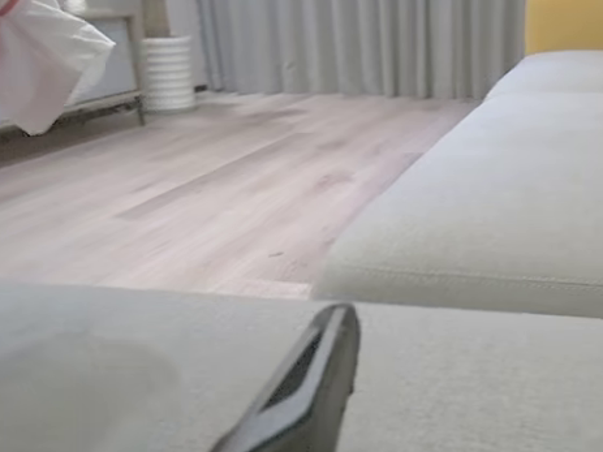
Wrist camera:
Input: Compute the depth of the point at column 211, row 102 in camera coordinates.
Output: 3855 mm
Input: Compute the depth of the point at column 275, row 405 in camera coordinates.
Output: 89 mm
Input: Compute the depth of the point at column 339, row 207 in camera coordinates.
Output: 1940 mm
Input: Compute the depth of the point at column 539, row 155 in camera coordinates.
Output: 860 mm
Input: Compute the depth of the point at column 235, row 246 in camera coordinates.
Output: 1715 mm
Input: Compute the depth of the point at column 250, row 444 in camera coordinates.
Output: 81 mm
